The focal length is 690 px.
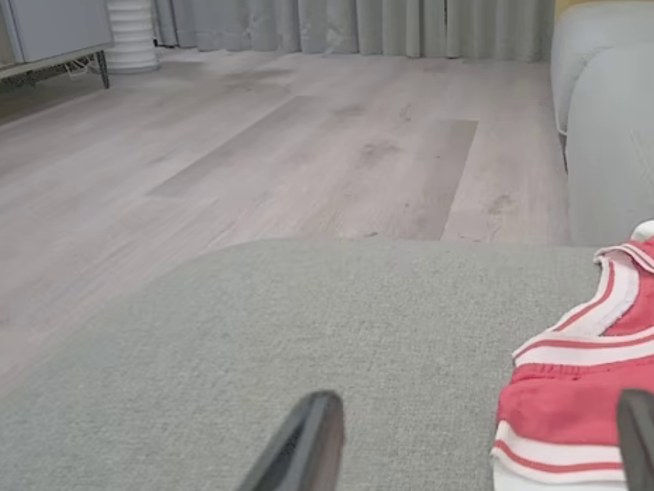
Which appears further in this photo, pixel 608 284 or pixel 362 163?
pixel 362 163

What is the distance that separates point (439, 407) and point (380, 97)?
8.304 ft

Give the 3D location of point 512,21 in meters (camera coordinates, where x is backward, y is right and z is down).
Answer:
(-3.463, 0.912, -1.095)

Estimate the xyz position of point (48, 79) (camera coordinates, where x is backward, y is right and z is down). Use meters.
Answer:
(-3.175, -1.086, -0.644)

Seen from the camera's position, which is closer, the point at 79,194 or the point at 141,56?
the point at 79,194

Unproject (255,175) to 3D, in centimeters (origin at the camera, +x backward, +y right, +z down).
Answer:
(-186.8, -17.0, -17.0)

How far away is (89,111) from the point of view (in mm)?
2607

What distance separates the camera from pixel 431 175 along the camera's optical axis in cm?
182.2

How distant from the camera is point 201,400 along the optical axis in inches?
12.15

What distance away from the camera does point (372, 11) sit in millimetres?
3620

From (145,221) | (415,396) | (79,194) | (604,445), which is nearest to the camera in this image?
(604,445)

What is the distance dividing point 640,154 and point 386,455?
651 millimetres

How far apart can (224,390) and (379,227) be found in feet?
3.941

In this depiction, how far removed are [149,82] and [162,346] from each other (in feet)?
9.379

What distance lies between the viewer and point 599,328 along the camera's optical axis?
1.003 ft

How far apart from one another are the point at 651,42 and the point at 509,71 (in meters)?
1.749

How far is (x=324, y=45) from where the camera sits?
374.0cm

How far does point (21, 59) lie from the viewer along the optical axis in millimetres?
2506

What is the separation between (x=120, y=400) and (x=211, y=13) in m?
3.729

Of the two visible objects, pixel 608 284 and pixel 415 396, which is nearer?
pixel 415 396

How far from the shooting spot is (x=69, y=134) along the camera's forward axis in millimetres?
2326

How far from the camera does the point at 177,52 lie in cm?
376.9

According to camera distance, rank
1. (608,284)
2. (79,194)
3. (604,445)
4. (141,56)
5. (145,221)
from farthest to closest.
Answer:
(141,56)
(79,194)
(145,221)
(608,284)
(604,445)
